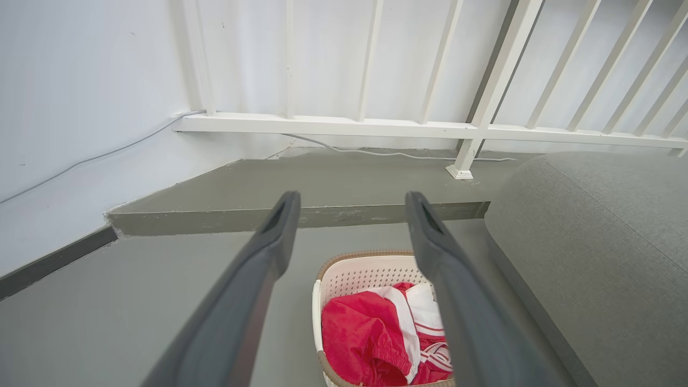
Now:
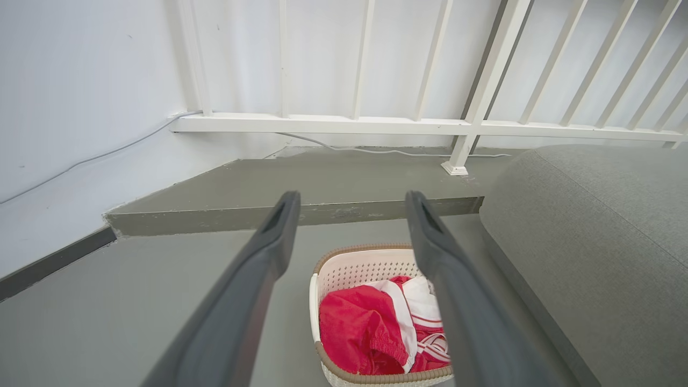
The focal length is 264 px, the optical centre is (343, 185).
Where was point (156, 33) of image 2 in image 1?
[160, 31]
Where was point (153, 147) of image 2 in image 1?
[156, 146]
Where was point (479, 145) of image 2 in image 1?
[484, 148]
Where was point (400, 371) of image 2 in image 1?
[403, 381]
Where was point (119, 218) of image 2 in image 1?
[120, 218]
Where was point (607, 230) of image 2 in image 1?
[617, 242]
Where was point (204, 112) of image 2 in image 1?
[208, 111]
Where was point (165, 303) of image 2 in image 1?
[165, 306]
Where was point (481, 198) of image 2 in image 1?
[487, 203]
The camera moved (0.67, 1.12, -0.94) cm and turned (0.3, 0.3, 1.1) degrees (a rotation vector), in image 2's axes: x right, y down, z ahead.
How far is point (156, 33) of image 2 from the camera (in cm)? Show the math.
Match in image 1: (160, 31)
Lens distortion: small
Without the rotation = (160, 31) rotated by (-0.3, -0.3, -1.1) degrees = (156, 36)
Shift in y = 36 − 33 = 3 px, too small to triangulate
Depth by eye ≈ 54.4 cm
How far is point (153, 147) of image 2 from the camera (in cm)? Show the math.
Match in image 1: (156, 146)
Lens distortion: small
Without the rotation = (156, 146) rotated by (-0.3, -0.3, -1.1) degrees = (153, 151)
Shift in y = 151 − 147 = 4 px, too small to triangulate
Depth by eye ≈ 64.4 cm
